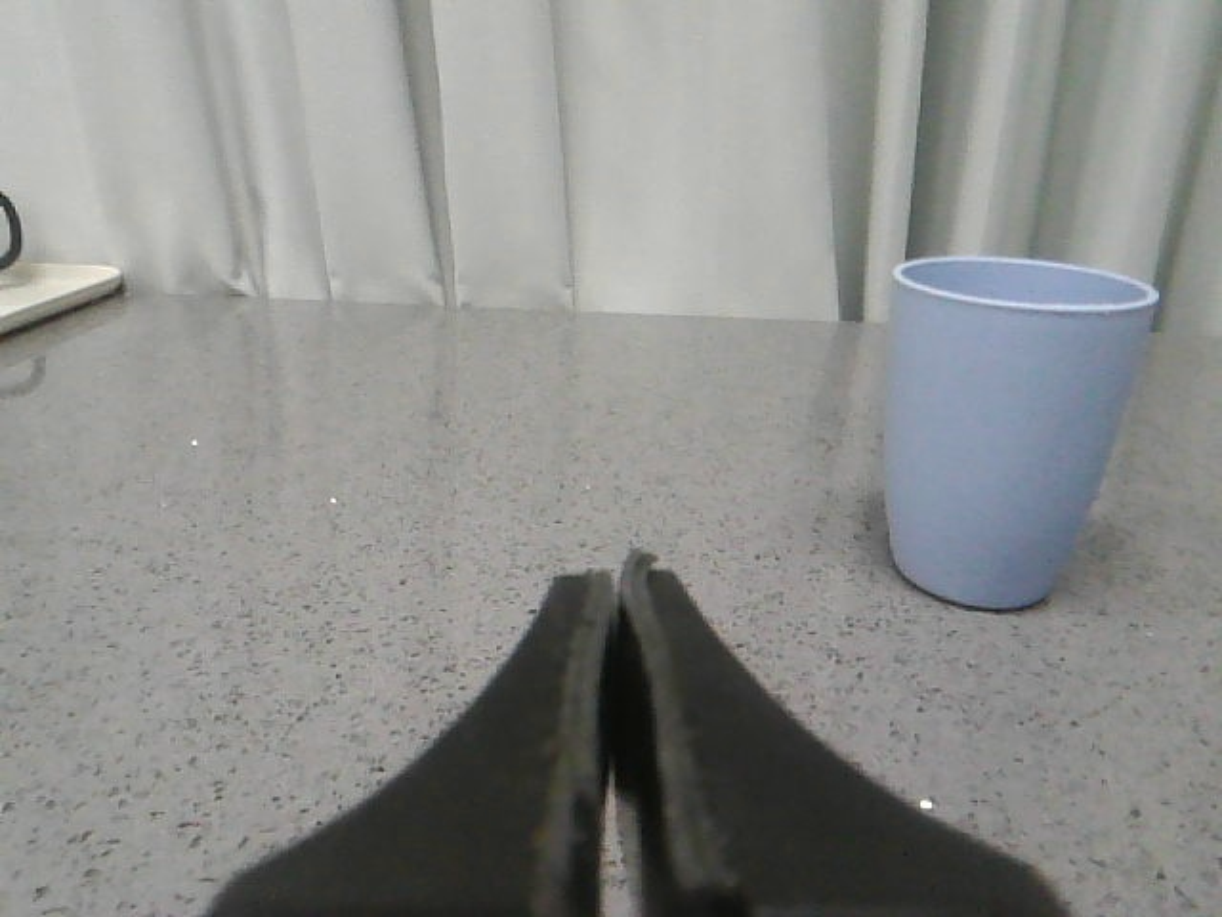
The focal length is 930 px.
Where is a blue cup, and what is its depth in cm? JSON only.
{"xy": [1011, 428], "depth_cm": 28.1}
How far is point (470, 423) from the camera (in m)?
0.470
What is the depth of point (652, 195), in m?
0.675
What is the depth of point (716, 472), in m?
0.418
